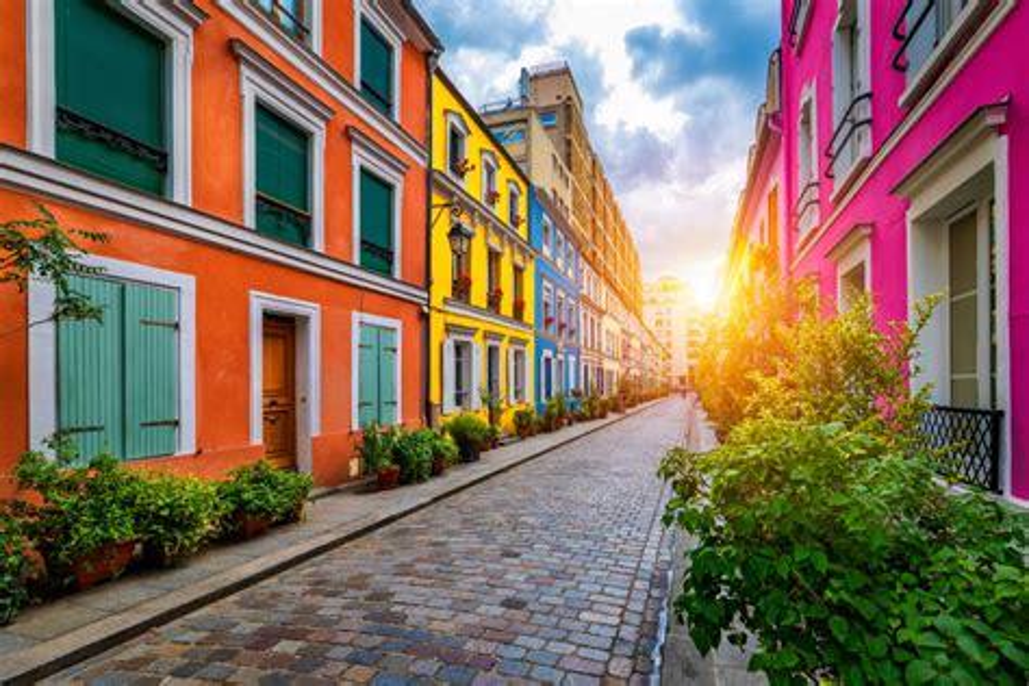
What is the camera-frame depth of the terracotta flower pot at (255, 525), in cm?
618.2
